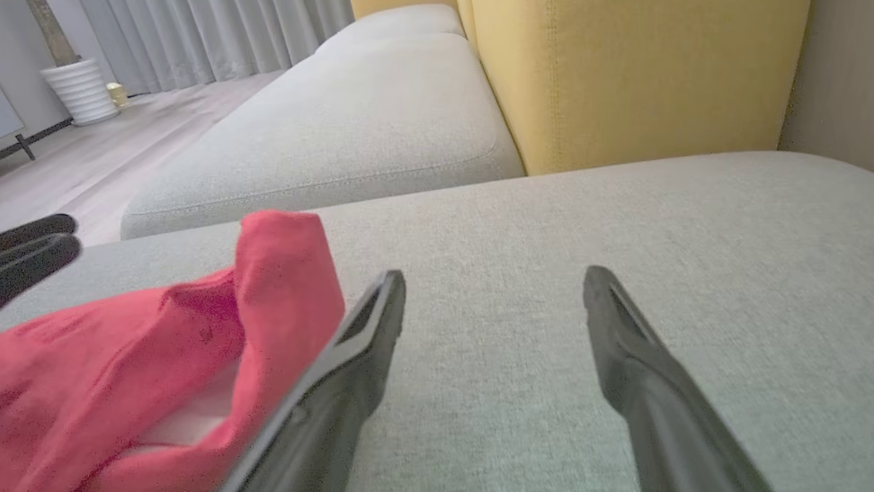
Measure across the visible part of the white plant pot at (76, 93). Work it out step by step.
Real size ≈ 27.3 cm
Edge pixels: (62, 100), (103, 81)
Apparent size = √((103 − 62)² + (100 − 81)²) = 45 px
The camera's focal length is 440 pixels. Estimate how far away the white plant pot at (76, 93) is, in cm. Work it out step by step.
Distance from the camera = focal length × real size / apparent size = 440 × 27.3 / 45 = 266.9 cm
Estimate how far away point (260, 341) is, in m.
0.145
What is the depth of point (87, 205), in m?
1.563
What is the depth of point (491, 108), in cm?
74.6
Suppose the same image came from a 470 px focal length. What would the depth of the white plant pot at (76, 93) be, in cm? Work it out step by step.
Distance from the camera = focal length × real size / apparent size = 470 × 27.3 / 45 = 285.1 cm
